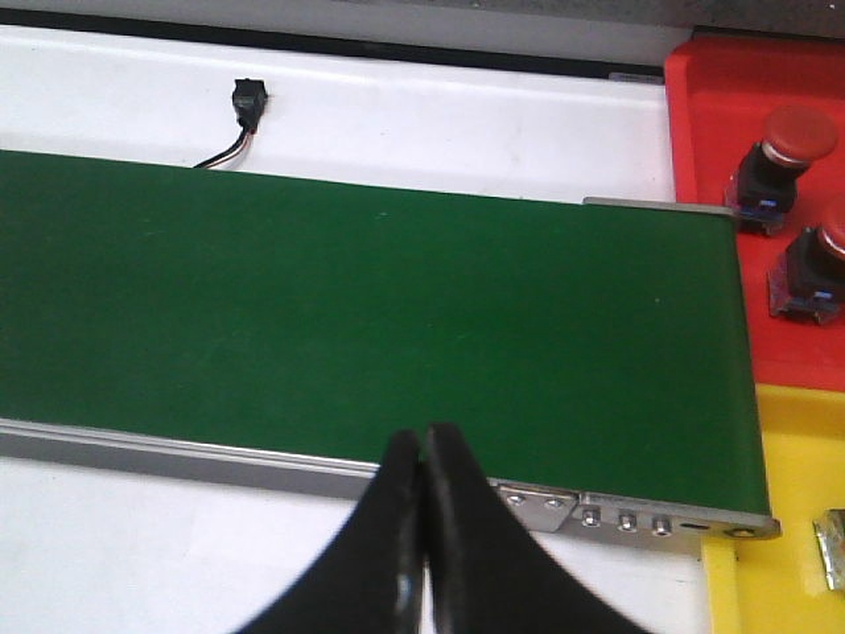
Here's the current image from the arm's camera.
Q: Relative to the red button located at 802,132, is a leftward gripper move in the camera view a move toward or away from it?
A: Away from.
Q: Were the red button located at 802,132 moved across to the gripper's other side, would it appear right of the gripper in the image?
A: No.
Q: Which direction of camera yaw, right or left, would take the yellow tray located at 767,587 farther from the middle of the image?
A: Left.
